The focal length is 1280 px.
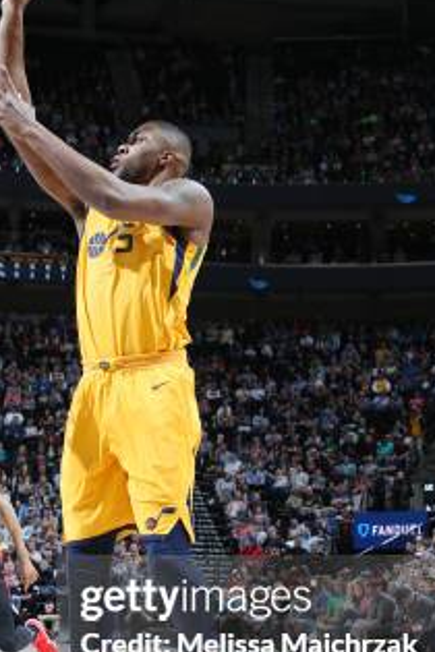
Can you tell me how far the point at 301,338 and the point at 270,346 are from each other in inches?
36.8

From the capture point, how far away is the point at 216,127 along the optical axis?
35.5 meters

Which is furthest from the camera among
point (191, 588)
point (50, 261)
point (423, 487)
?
point (50, 261)

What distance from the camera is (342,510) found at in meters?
24.1

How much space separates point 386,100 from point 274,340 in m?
7.70

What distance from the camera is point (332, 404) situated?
2936 cm

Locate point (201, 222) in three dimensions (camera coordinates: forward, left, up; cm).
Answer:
(446, 5, 36)

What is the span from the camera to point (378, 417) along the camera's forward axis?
28943 millimetres

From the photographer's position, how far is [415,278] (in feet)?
107

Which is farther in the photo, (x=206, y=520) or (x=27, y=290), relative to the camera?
(x=27, y=290)

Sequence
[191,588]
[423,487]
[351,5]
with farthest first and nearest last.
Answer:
[351,5], [423,487], [191,588]

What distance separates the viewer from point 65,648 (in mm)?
16975

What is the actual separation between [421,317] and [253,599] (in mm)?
20068

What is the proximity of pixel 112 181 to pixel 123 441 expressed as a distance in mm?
925

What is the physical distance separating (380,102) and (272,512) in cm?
1440

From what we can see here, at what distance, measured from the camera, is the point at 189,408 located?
4507 mm

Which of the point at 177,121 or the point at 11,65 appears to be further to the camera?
the point at 177,121

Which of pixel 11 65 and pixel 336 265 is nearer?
pixel 11 65

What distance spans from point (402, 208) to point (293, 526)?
1207 cm

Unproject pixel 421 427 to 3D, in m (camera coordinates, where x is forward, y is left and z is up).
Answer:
(28.63, -4.54, -2.27)

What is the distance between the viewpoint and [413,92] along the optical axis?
35495 millimetres

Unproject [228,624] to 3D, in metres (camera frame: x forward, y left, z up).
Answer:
(16.27, -0.15, -3.84)

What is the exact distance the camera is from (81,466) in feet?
14.9
